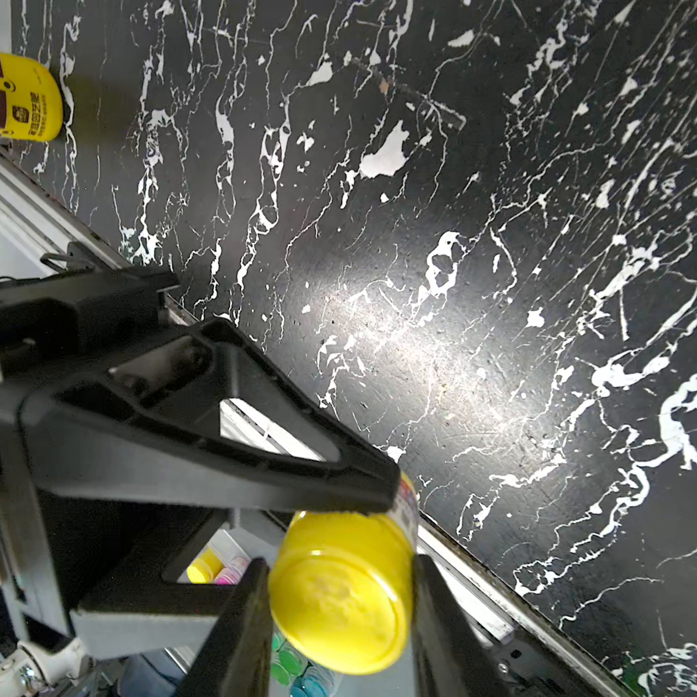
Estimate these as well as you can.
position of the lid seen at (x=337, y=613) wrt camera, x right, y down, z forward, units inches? (-0.1, 2.0, 3.3)
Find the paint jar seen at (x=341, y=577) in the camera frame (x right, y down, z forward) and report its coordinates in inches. (0.0, 1.7, 3.2)
